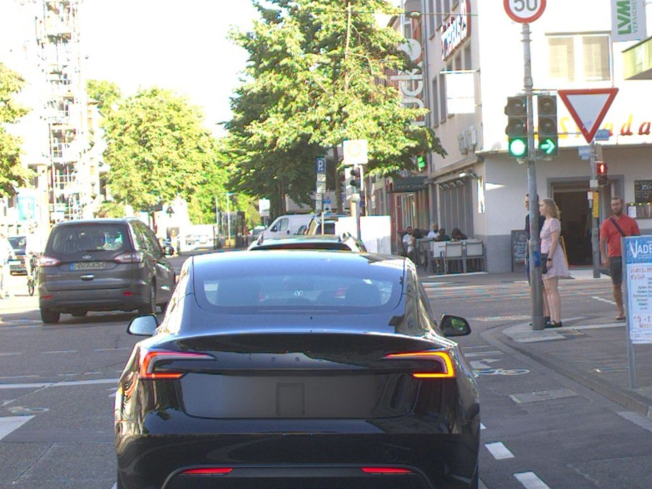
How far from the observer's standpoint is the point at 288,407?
399 inches

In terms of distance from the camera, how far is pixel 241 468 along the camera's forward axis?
10049mm

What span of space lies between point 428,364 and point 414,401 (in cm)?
19

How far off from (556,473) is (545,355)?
10439 mm

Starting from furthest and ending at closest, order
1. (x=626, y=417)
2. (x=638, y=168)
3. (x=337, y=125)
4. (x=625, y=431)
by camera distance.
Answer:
(x=337, y=125), (x=638, y=168), (x=626, y=417), (x=625, y=431)

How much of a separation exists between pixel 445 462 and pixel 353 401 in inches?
21.2

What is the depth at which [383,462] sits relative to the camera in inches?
397

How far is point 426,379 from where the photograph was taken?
399 inches

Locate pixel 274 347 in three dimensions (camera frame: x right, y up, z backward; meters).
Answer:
(-0.24, -0.48, -10.17)

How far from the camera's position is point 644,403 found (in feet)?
56.4

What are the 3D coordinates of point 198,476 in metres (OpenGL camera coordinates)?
(-0.60, -1.07, -10.14)

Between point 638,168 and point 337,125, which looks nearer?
point 638,168

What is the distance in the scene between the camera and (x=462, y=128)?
71.1 metres

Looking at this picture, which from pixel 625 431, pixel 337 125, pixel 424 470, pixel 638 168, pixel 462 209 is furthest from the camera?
pixel 462 209

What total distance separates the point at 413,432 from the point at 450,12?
217ft

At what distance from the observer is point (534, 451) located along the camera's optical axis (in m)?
15.4

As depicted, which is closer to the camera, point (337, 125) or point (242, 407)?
point (242, 407)

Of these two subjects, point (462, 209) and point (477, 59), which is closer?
point (477, 59)

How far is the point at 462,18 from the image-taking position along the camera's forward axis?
69.7 meters

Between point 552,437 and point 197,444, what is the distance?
20.6ft

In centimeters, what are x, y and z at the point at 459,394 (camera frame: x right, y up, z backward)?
(62, -70, -1019)

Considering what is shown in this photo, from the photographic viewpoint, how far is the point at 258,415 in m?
10.1

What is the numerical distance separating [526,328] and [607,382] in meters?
11.2
